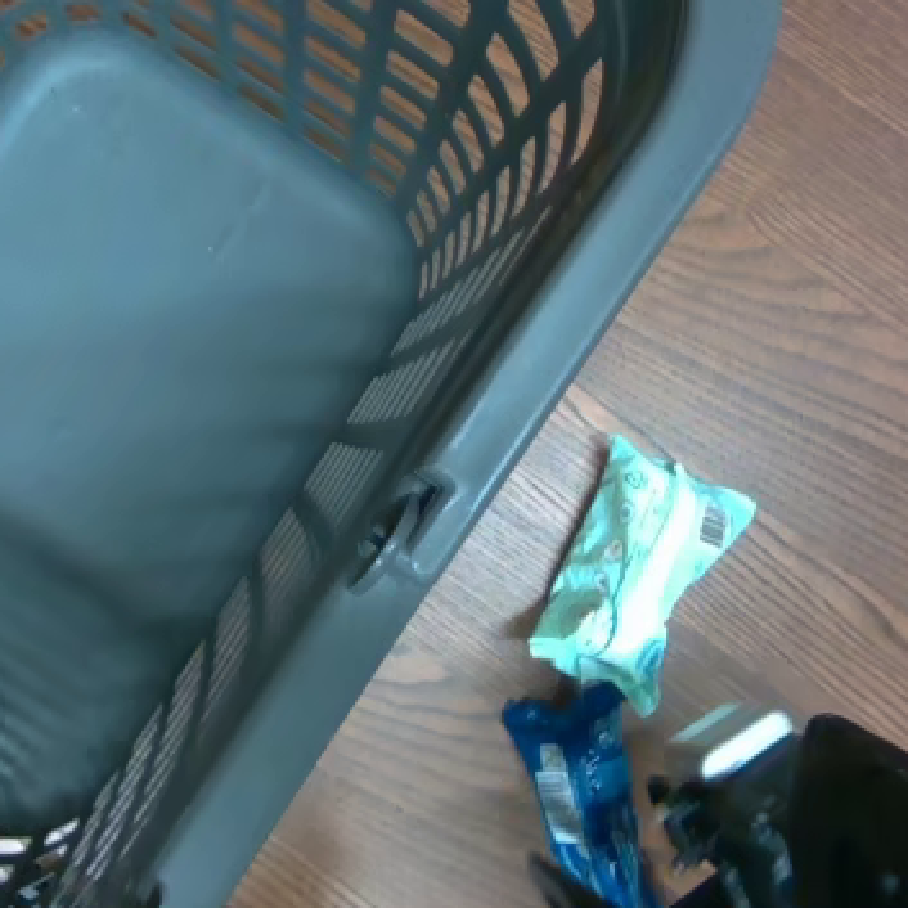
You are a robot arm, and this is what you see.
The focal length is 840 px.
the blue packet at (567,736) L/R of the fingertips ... Right.
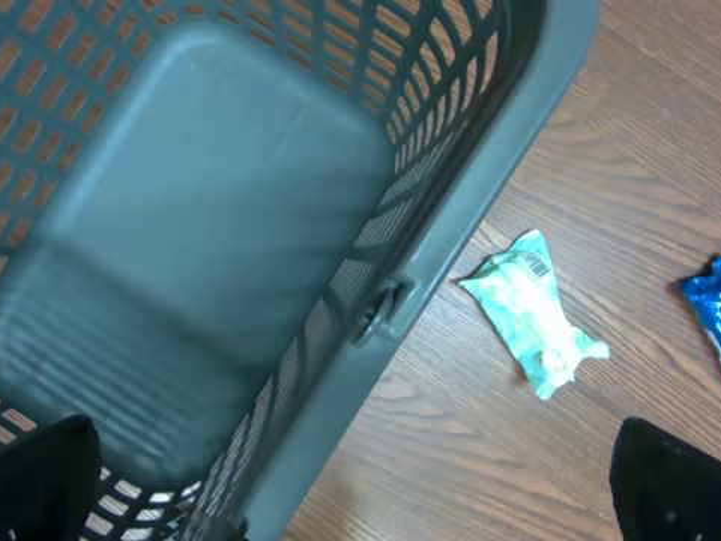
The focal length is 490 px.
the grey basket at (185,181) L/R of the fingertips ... Left.
